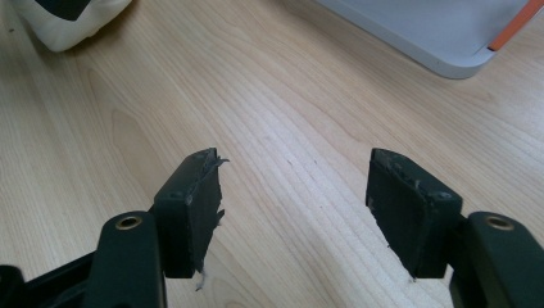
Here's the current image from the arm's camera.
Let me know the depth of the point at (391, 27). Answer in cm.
That's 22.2 cm.
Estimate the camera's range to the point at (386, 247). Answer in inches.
About 6.4 in from the camera.
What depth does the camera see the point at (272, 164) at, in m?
Roughly 0.192 m.
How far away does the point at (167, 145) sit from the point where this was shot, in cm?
It's about 20.8 cm away.
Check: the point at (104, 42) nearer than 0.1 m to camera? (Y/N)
N
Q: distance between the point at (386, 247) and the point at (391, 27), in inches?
About 6.7 in.
